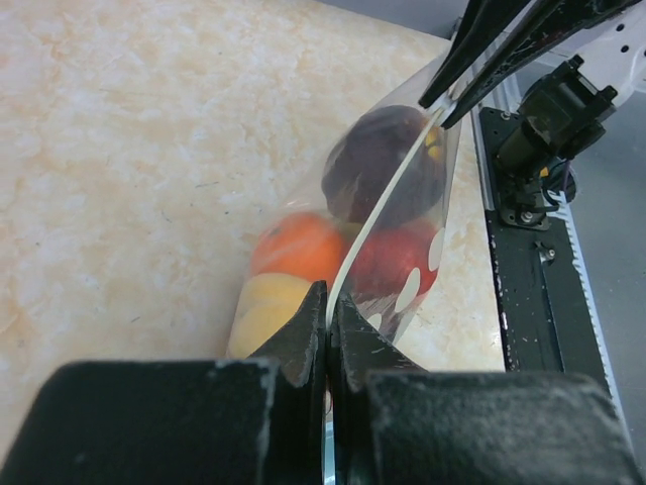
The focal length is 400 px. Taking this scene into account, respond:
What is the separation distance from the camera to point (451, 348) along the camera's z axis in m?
0.399

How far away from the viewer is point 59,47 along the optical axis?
1.454ft

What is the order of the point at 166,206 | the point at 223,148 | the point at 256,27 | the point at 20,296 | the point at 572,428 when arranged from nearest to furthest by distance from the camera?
the point at 572,428 < the point at 20,296 < the point at 166,206 < the point at 223,148 < the point at 256,27

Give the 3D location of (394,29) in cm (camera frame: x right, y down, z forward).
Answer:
(10.5, -33.8, 62.1)

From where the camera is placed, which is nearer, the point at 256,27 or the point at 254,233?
the point at 254,233

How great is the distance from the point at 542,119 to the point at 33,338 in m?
0.532

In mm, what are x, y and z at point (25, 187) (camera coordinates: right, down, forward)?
(-282, -52, 363)

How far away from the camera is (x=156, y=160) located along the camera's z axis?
410 mm

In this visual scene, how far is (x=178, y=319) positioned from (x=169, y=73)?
0.301 metres

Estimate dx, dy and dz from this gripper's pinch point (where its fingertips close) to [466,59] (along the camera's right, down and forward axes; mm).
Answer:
(59, -98, 19)

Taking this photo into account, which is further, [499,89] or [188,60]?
[499,89]

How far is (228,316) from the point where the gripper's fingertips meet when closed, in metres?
0.232

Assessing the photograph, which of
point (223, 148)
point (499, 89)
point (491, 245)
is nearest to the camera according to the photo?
point (223, 148)

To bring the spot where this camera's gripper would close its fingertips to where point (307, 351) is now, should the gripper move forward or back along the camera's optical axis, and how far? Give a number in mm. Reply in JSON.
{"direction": "back", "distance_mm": 65}

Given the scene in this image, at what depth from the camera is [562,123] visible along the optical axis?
417 millimetres

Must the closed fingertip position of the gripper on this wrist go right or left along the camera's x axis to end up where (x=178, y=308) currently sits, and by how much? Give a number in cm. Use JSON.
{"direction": "left", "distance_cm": 13.4}

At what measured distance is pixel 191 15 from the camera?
520mm

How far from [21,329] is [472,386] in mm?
384

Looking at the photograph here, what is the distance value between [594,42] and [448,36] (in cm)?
36.2

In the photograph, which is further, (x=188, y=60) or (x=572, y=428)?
(x=188, y=60)

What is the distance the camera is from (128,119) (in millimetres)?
423

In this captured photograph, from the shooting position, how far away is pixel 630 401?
0.417 meters

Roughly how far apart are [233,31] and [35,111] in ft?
0.855

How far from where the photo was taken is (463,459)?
0.029m

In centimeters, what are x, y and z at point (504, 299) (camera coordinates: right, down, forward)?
(19.7, 6.3, 43.9)

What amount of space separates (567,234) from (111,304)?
0.525 metres

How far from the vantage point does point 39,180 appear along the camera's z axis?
369mm
